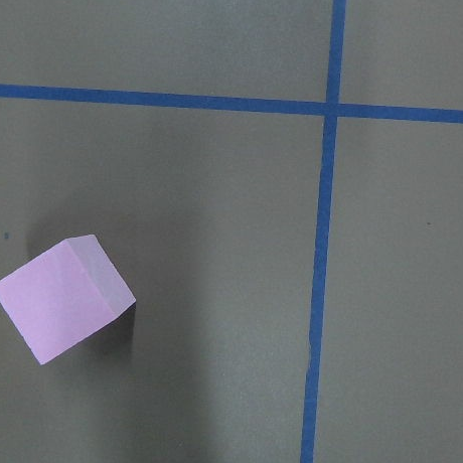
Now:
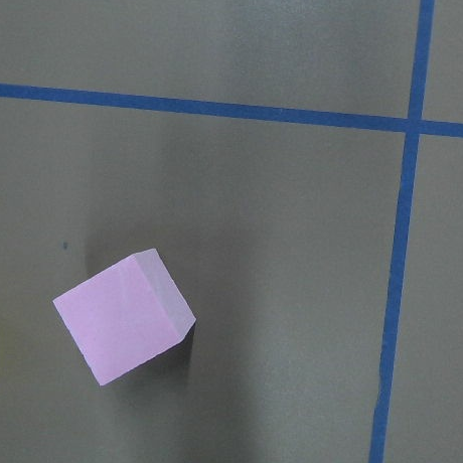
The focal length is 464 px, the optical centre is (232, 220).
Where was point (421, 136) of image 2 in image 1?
[338, 119]
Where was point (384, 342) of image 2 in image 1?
[313, 312]
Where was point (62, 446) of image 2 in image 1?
[14, 427]
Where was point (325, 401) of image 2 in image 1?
[261, 369]
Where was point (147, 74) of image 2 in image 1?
[78, 67]
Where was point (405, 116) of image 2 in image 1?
[323, 100]
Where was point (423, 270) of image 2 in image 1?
[345, 243]
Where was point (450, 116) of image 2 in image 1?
[365, 99]
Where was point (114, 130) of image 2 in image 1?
[48, 122]
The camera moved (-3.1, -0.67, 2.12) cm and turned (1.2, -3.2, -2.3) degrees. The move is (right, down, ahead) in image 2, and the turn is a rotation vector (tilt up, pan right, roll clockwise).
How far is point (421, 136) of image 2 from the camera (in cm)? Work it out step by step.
Same point in image 1: (338, 119)
Lens distortion: small
Corrected for the turn = (338, 119) rotated by (-1.2, 3.2, 2.3) degrees = (369, 133)
Parallax in x = 369 − 421 = -52 px
Pixels from centre = 369 − 232 = 137 px
Depth = (focal length × move right − pixels from centre × move ahead) ÷ parallax = (464 × (-3.1) − 137 × 2.12) ÷ (-52) = (-1438.4 − 290.44) ÷ (-52) = -1728.84 ÷ (-52) = 33.2 cm
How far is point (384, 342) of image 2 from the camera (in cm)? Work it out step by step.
Same point in image 1: (313, 312)
Lens distortion: small
Corrected for the turn = (313, 312) rotated by (-1.2, 3.2, 2.3) degrees = (336, 327)
Parallax in x = 336 − 384 = -48 px
Pixels from centre = 336 − 232 = 104 px
Depth = (focal length × move right − pixels from centre × move ahead) ÷ parallax = (464 × (-3.1) − 104 × 2.12) ÷ (-48) = (-1438.4 − 220.48) ÷ (-48) = -1658.88 ÷ (-48) = 34.6 cm
